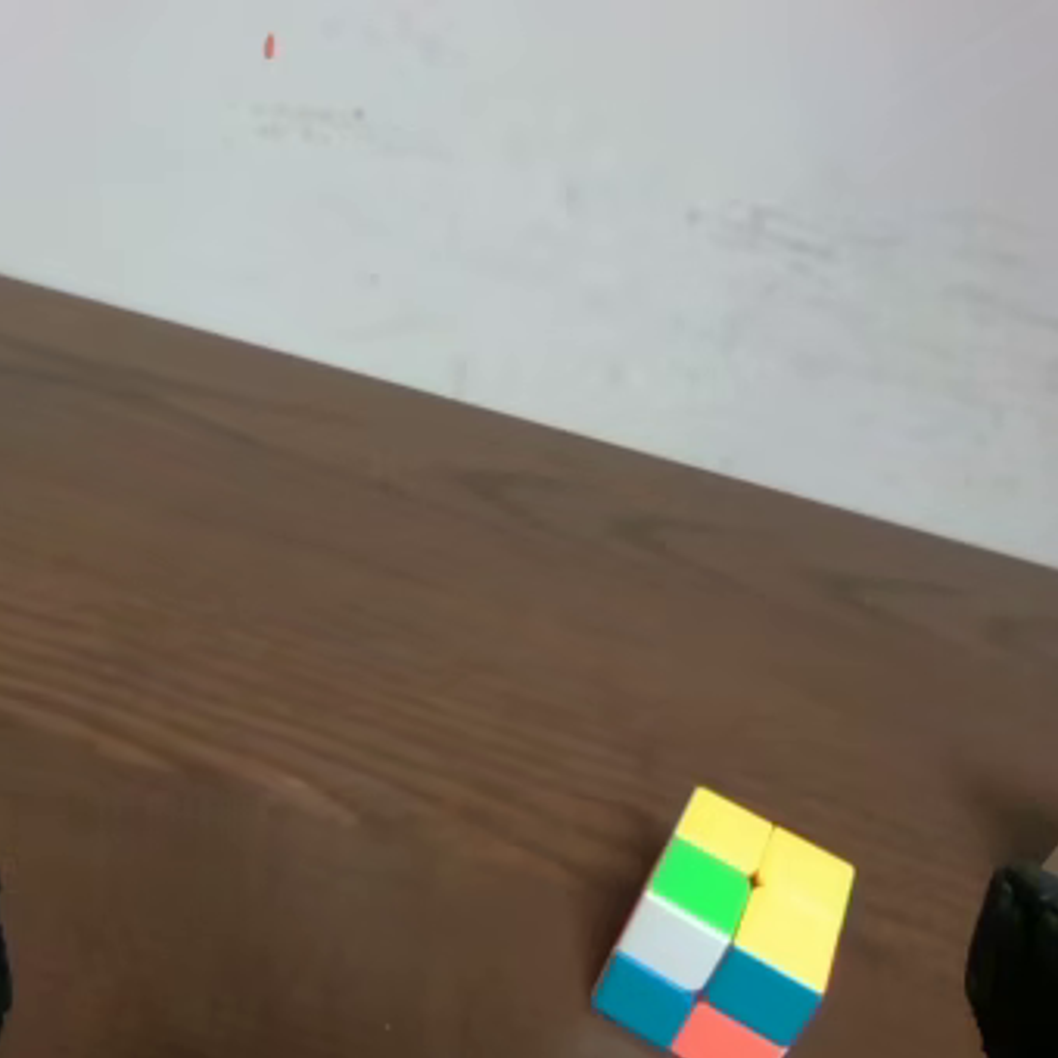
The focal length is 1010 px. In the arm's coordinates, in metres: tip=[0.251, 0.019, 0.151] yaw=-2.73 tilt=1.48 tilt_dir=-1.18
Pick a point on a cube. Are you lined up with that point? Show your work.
Cube: at (711, 984)
Where the gripper would land if it went straight down: below the image
Error right in the image ≈ 0.096 m
Error up in the image ≈ 0.103 m
Image right, in the arm's axes = (cos(yaw), sin(yaw)) = (cos(-2.73), sin(-2.73)) = (-0.916, -0.400)
Image up, in the arm's axes = (-sin(yaw), cos(yaw)) = (0.400, -0.916)
Move = error right · image right + error up · image up = 0.096 · (-0.916, -0.400) + 0.103 · (0.400, -0.916) = (-0.047, -0.133) m
Target = tip + move = (0.251, 0.019) + (-0.047, -0.133) = (0.204, -0.114) m
Length of the move = √((-0.047)² + (-0.133)²) = 0.141 m
Lined up (within 0.02 m)? 0.141 ≥ 0.02, so no
